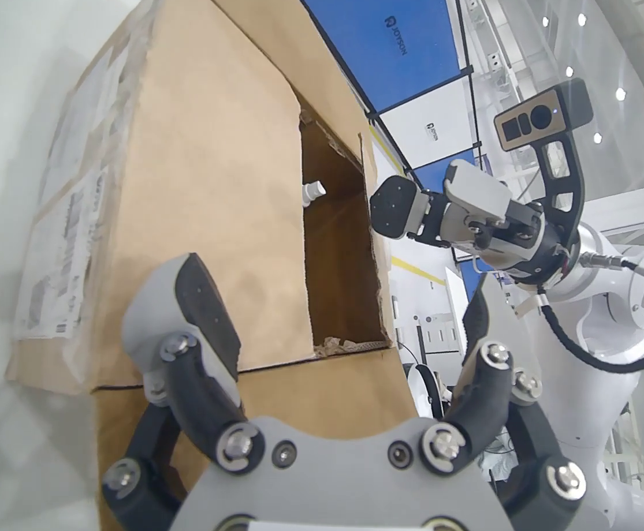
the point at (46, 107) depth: 9in
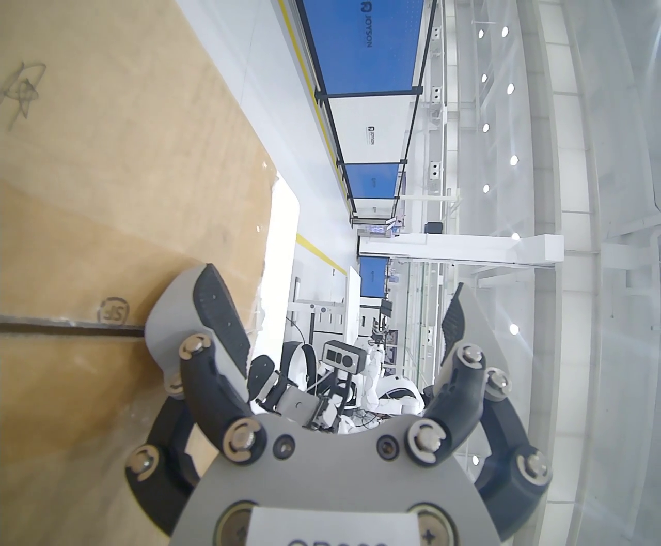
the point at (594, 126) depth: 156in
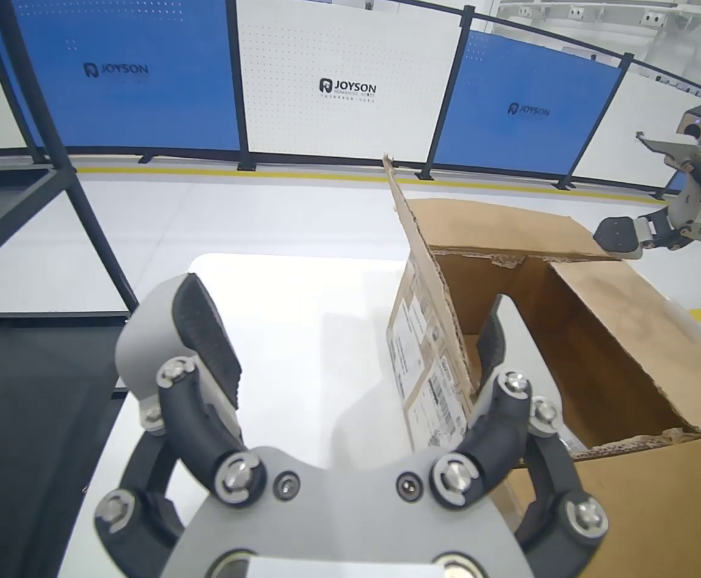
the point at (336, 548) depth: 2in
